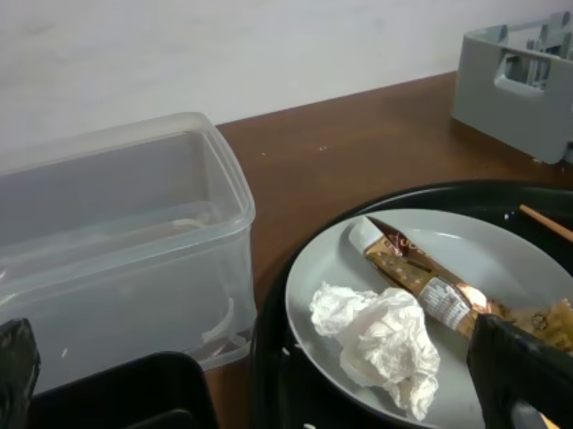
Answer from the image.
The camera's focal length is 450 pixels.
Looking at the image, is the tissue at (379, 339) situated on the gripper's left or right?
Right.
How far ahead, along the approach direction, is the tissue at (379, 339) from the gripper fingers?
4.4 in.
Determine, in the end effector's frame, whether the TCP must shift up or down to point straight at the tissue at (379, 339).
Down.
